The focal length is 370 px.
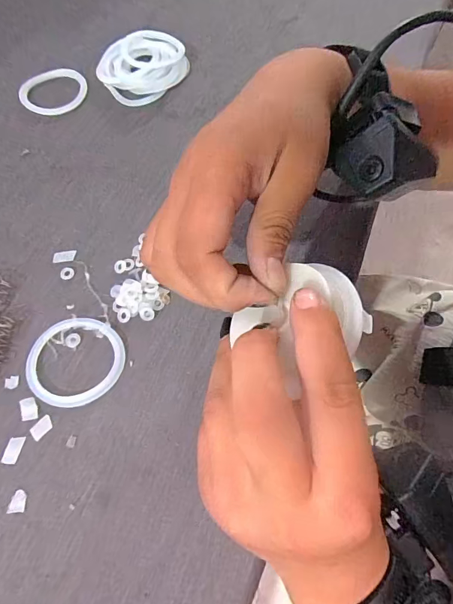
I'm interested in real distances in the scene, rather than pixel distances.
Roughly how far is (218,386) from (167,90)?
277 mm

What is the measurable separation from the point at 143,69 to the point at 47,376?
0.261m

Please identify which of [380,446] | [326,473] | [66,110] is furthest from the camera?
[380,446]

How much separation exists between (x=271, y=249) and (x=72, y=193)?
0.202 metres

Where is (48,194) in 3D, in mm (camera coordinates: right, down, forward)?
(-136, -82, 282)

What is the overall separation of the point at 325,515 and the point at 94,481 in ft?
0.451

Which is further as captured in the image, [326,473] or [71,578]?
[71,578]

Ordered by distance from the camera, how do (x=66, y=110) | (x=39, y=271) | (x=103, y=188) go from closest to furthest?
(x=39, y=271), (x=103, y=188), (x=66, y=110)

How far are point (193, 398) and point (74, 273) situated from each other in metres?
0.119

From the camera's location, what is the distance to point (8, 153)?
11.73 inches

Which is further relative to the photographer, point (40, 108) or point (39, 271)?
point (40, 108)

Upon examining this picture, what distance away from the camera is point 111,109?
0.317 meters

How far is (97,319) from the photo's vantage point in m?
0.237

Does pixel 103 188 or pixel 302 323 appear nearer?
pixel 302 323

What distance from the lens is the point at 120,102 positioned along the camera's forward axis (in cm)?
31.9

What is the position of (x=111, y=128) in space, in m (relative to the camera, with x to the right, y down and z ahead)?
(-0.096, -0.145, 0.309)

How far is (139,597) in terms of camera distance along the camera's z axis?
18.0cm

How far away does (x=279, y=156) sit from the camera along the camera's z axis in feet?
0.472

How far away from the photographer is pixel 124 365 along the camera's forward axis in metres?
0.226

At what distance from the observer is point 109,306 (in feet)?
0.790

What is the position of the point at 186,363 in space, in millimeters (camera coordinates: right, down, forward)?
(-25, 38, 226)

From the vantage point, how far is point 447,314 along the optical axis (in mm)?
359

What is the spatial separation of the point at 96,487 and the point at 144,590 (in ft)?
0.178
